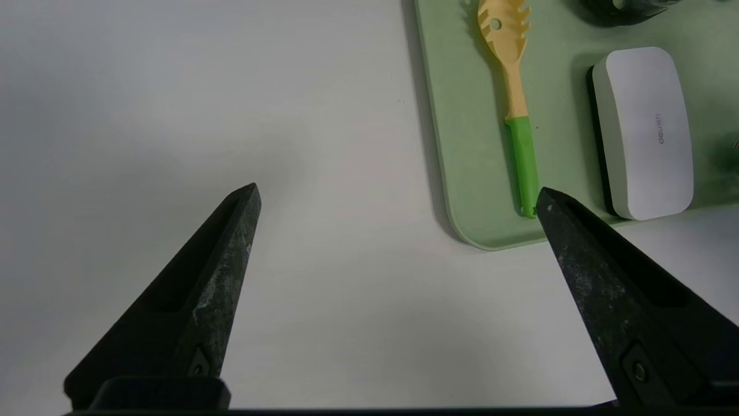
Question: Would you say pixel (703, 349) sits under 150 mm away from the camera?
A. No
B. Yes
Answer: B.

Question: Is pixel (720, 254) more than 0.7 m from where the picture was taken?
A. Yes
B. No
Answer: B.

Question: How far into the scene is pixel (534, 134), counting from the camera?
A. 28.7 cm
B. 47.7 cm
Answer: A.

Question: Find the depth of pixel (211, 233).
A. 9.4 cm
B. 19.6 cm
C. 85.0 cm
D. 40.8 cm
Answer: A.

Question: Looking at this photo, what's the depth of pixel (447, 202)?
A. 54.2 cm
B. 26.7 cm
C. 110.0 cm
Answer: B.

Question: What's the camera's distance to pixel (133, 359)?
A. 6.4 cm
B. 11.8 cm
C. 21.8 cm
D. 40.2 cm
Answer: A.

